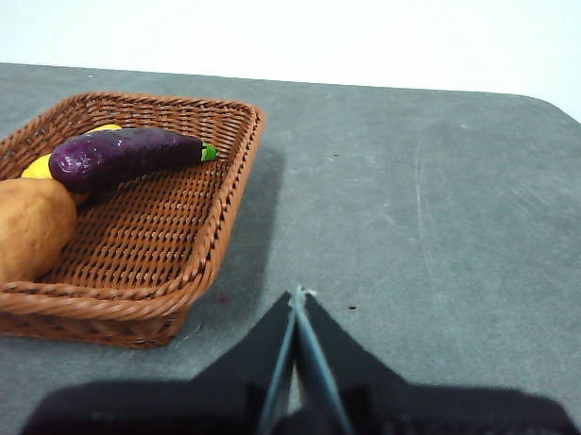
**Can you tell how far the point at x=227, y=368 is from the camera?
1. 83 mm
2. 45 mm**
1

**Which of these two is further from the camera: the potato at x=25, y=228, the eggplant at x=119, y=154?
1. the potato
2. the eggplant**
2

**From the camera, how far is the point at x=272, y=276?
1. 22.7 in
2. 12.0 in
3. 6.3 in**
2

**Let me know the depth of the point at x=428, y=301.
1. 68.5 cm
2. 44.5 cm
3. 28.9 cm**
3

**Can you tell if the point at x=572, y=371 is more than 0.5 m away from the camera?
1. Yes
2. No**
2

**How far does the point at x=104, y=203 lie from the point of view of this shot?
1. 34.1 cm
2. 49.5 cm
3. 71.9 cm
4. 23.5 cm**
1

